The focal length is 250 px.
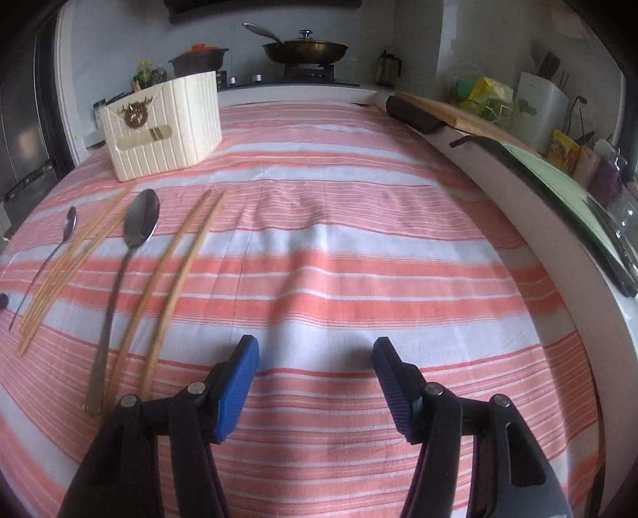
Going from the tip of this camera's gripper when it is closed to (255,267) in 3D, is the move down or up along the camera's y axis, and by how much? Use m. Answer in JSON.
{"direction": "up", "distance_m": 0.042}

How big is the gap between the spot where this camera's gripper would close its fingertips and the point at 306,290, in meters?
0.03

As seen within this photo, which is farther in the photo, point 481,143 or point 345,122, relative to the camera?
point 345,122

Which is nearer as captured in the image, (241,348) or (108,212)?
(241,348)

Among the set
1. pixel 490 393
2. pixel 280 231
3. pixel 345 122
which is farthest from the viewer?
pixel 345 122

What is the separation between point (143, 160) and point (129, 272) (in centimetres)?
19.7

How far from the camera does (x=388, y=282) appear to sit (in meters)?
0.15

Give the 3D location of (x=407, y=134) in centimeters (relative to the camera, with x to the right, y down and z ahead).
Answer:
(17.7, -26.9, 38.8)

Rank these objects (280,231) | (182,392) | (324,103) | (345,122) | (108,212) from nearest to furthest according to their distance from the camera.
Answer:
(182,392)
(280,231)
(108,212)
(345,122)
(324,103)

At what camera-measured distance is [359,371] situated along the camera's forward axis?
11.4 cm

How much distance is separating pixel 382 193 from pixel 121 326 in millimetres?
247

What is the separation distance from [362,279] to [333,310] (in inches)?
1.20

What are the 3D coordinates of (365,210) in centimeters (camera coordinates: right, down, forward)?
(4.3, -5.6, 20.2)

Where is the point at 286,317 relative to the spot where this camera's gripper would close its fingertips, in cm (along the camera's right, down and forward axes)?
(-1.7, -1.4, 0.2)

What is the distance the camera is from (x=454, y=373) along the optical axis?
0.363ft

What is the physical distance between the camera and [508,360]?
11.1 centimetres

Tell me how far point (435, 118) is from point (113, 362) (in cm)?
47.7

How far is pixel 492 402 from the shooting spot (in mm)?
61

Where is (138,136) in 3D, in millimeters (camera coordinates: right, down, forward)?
(-225, -178, 214)

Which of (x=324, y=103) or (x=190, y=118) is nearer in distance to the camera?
(x=190, y=118)

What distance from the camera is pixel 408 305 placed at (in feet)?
0.46

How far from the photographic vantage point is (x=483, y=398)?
0.323 ft

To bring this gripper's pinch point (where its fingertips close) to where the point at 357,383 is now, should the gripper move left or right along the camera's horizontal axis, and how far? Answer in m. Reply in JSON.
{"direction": "right", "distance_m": 0.020}

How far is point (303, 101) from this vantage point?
1.823 ft

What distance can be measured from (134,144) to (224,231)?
21.8 cm

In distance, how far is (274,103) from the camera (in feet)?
1.77

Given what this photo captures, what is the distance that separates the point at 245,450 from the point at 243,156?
0.30 m
